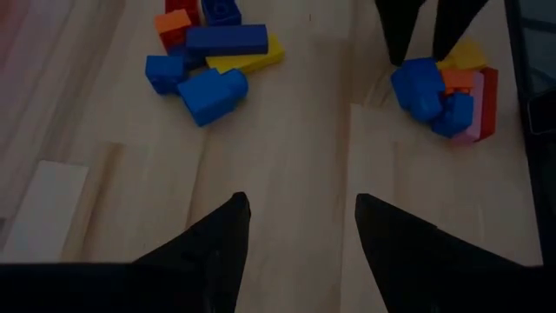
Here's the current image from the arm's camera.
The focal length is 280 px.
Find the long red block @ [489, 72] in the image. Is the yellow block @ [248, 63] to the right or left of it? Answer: left
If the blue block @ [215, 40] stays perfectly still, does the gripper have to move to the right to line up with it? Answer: no
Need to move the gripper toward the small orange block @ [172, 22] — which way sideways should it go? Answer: left
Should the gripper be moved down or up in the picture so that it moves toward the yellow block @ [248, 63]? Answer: up
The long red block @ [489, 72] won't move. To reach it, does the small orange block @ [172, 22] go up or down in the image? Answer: down
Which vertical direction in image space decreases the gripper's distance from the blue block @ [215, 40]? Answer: up
